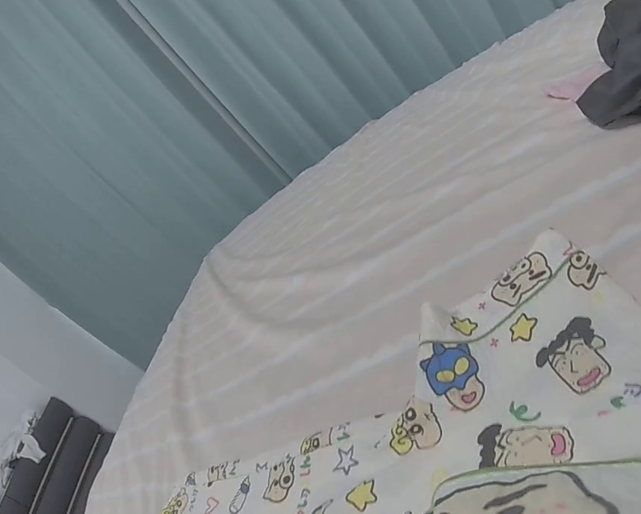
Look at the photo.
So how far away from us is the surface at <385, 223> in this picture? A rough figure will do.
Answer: Approximately 544 millimetres.
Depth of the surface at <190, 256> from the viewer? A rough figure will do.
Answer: It's about 1922 millimetres away.
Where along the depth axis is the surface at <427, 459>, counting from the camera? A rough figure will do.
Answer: 221 millimetres, roughly.
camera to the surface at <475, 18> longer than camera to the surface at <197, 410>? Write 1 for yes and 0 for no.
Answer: 1
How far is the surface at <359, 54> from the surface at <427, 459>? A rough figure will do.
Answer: I get 1379 millimetres.
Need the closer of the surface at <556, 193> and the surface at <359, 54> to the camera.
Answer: The surface at <556, 193> is closer to the camera.
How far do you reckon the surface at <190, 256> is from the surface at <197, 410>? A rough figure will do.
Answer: 1436 millimetres
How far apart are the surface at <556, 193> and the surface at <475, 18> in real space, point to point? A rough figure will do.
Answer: ~1172 millimetres
